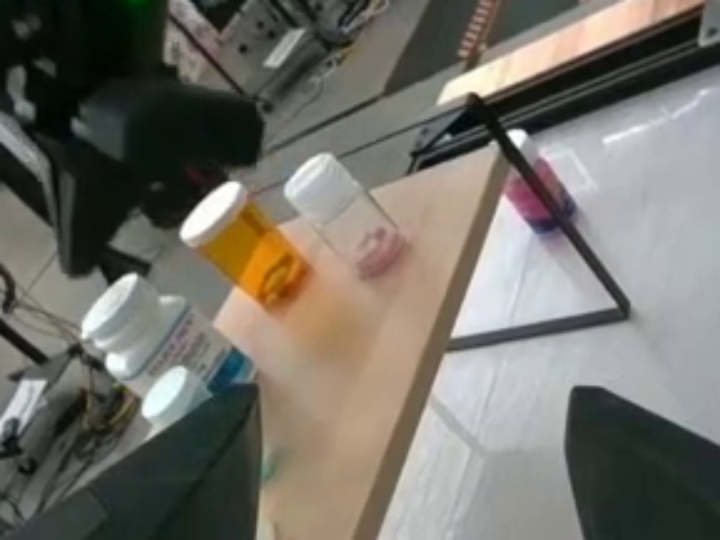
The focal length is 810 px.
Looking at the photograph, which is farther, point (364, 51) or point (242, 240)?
point (364, 51)

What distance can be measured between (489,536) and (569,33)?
52.1 centimetres

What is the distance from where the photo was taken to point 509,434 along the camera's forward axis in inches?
19.47

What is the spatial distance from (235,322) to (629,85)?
381 mm

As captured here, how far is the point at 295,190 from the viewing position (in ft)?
1.353

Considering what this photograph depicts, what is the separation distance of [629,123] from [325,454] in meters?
0.417

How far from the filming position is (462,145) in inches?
30.36

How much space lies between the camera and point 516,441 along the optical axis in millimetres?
487

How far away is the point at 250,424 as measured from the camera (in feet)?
0.304

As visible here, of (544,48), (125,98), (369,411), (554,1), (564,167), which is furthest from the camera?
(554,1)

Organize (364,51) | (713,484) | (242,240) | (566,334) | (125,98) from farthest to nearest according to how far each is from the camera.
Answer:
(364,51), (566,334), (242,240), (125,98), (713,484)

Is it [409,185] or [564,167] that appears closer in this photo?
[409,185]

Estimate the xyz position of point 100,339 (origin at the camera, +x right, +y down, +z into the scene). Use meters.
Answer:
(-0.130, 0.035, 0.401)

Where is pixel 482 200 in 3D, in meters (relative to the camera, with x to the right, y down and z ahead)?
(0.061, -0.035, 0.406)

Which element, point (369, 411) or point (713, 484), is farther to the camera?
point (369, 411)

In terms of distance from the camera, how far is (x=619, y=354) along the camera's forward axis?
1.576 ft

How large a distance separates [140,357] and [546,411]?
9.49 inches

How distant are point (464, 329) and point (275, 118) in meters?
3.641

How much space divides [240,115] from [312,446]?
14.6 cm

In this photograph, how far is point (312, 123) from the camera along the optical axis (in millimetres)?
3665

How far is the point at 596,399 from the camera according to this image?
10.0 cm

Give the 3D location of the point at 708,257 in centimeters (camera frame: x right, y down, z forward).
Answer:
(20.9, -0.7, 48.8)

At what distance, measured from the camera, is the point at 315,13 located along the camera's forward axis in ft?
13.515
